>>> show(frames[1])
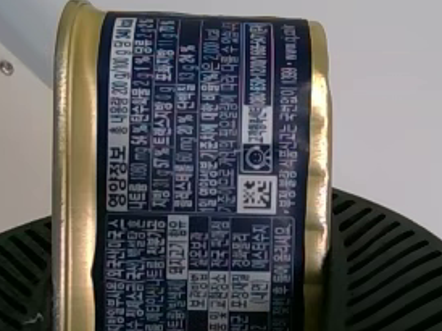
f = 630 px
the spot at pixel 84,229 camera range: 10.5 cm
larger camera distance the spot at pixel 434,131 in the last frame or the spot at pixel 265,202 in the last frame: the spot at pixel 434,131 in the last frame
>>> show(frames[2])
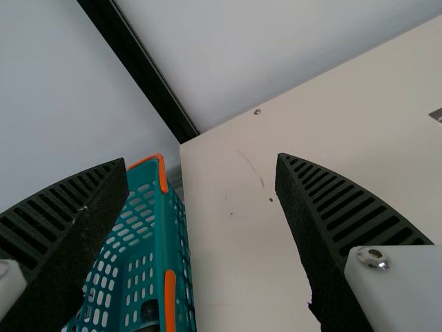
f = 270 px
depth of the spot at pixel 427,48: 43.6 cm
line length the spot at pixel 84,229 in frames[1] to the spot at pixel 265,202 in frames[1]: 3.0 cm
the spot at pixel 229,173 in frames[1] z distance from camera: 10.6 cm
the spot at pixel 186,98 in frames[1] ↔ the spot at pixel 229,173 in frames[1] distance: 1.5 cm
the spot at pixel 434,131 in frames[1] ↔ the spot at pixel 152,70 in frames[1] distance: 56.4 cm
